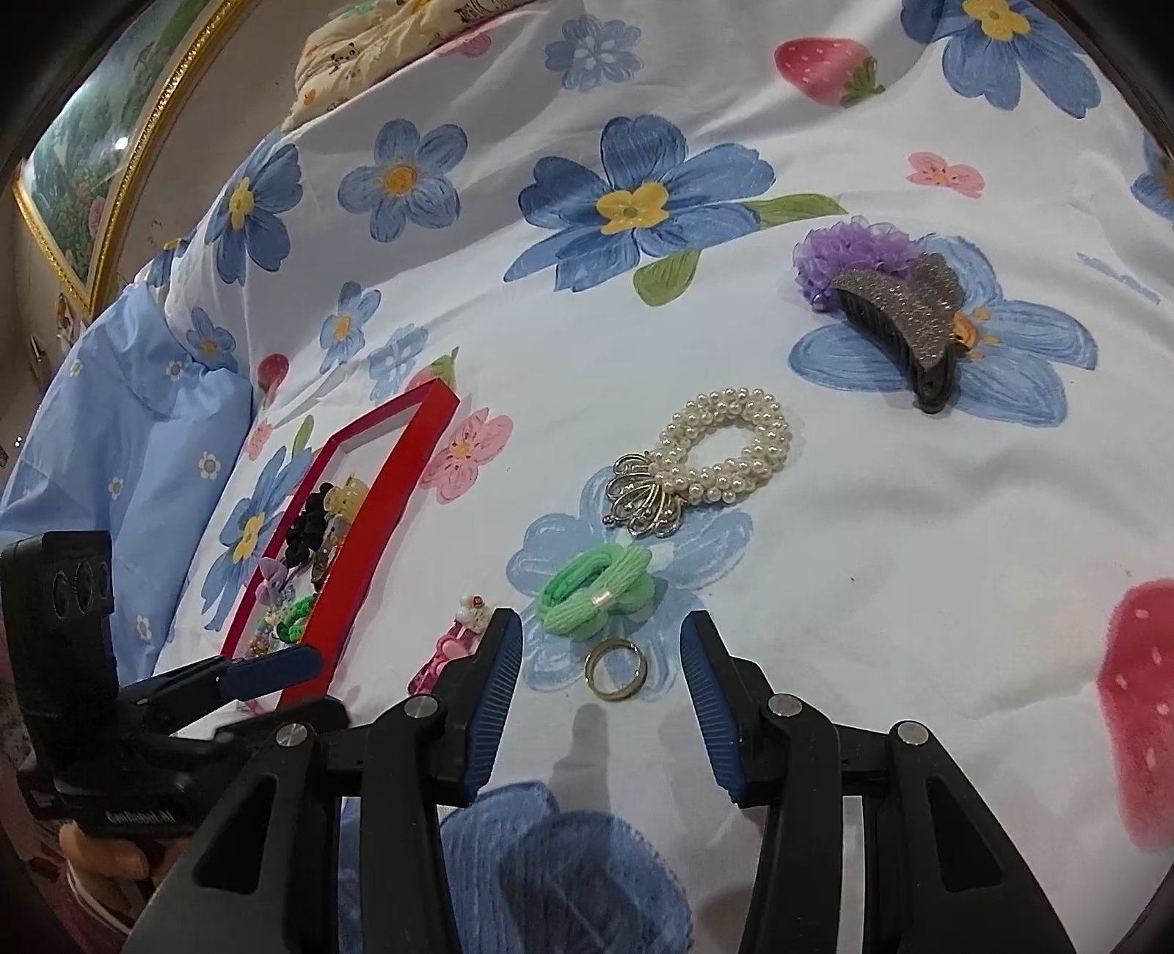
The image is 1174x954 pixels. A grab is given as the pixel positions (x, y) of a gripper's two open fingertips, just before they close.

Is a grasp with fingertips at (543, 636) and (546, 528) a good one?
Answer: No

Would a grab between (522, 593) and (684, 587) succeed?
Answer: No

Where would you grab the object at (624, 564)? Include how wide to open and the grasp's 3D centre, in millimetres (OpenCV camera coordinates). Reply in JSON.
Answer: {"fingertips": [[533, 674], [662, 509]], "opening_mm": 84, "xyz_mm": [1, 35, 176]}

